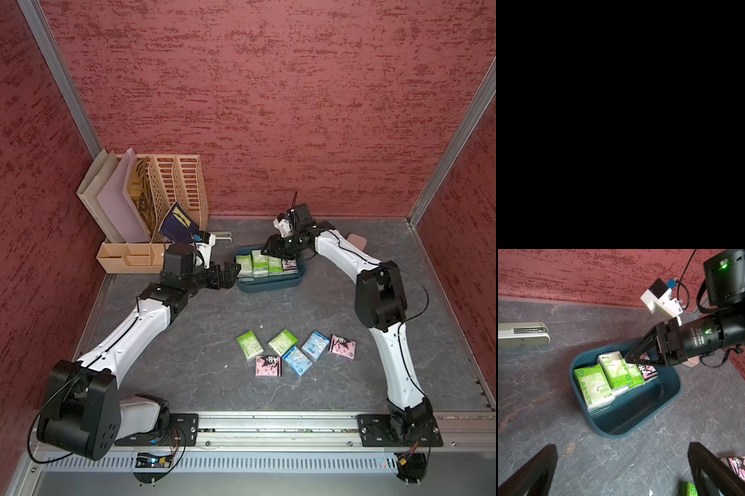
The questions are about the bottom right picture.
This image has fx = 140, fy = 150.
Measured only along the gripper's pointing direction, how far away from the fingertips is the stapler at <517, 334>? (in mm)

213 millimetres.

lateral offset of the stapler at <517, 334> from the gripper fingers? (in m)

0.207 metres to the left.

